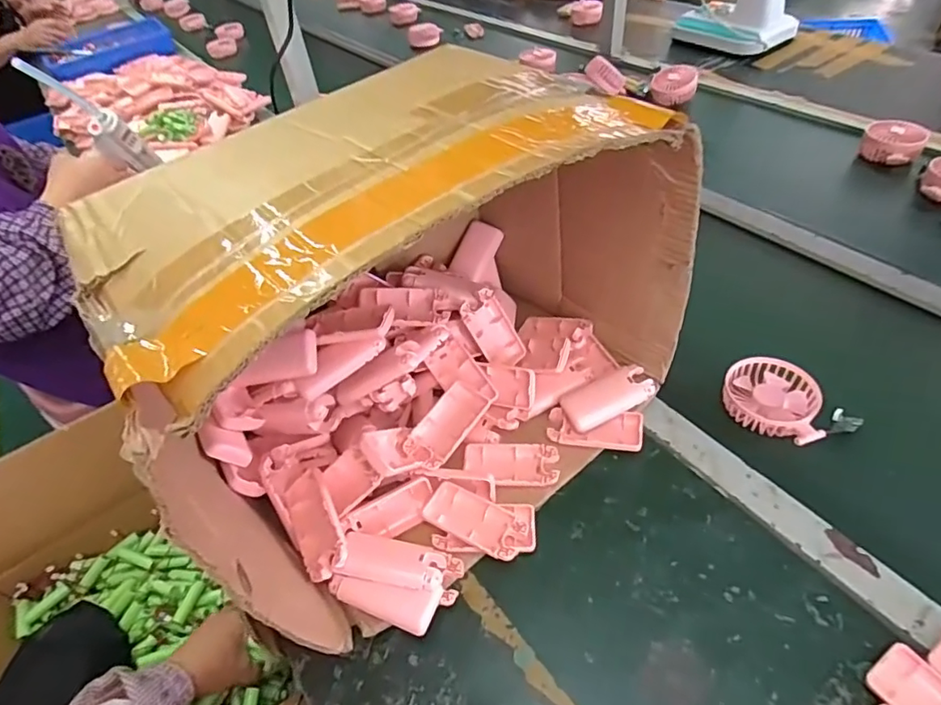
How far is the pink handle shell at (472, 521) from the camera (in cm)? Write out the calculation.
Edges: (423, 507), (536, 542)
Real size ≈ 10.9 cm
Size in pixels = √((536 − 423)² + (542 − 507)²) = 118 px
Focal length ≈ 540 px
Depth = focal length × real size ÷ size in pixels = 540 × 10.9 ÷ 118 = 49.9 cm
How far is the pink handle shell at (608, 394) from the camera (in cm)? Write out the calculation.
Edges: (568, 421), (652, 379)
Real size ≈ 10.0 cm
Size in pixels = √((652 − 568)² + (421 − 379)²) = 94 px
Depth = focal length × real size ÷ size in pixels = 540 × 10.0 ÷ 94 = 57.4 cm
